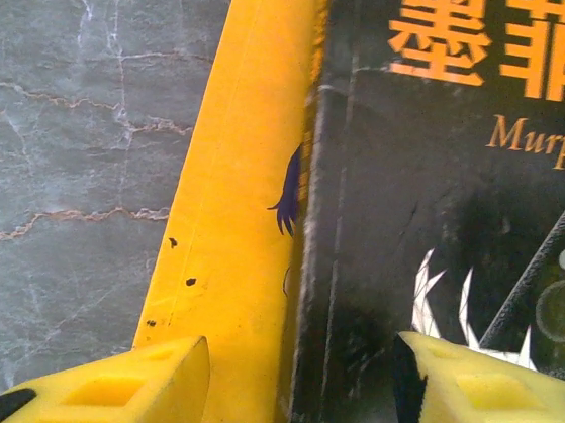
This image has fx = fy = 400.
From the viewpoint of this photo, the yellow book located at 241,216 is 11cm away.
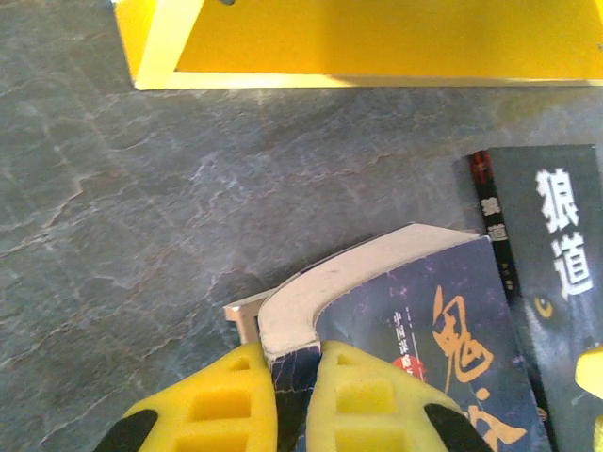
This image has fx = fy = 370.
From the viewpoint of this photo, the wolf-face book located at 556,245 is 26cm away.
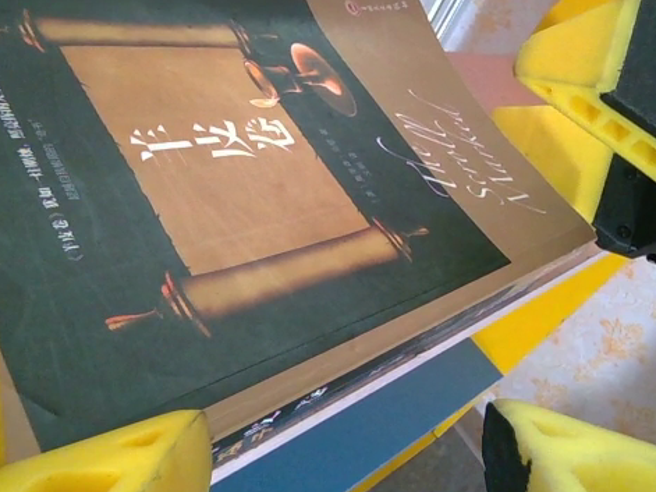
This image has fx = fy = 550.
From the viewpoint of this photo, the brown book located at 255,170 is 15cm away.
